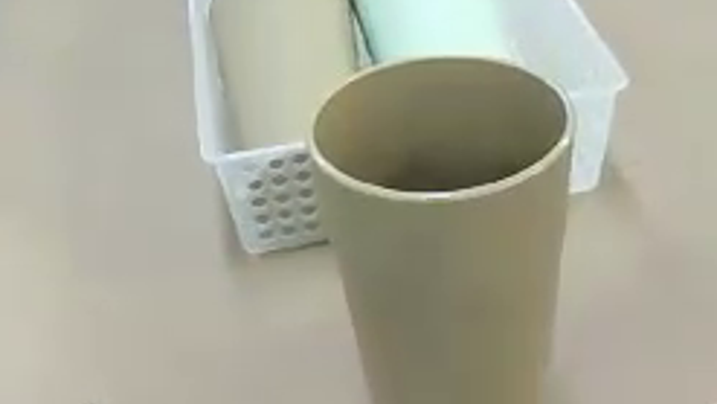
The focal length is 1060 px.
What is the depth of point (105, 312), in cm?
50.7
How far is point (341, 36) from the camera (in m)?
0.570
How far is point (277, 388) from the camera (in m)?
0.456
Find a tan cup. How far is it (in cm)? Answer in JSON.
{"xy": [439, 155], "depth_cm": 38.1}
